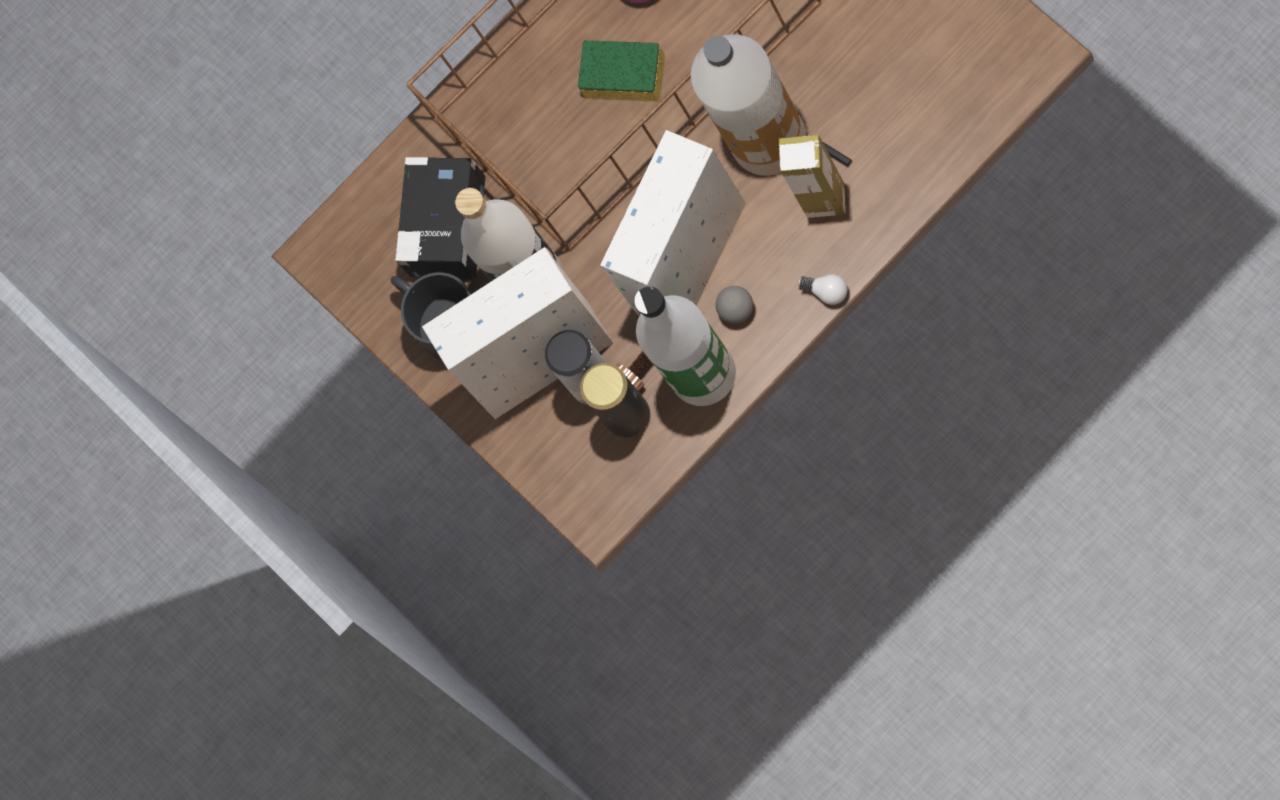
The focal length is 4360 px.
* **the box located at (x=512, y=332) depth (from camera):** 4.76m
* **Euclidean distance the spot at (x=37, y=792) to the box located at (x=512, y=332):** 1.41m
* **the bottle located at (x=683, y=347) depth from viewpoint:** 4.72m
* **distance from camera to the spot at (x=942, y=111):** 4.94m
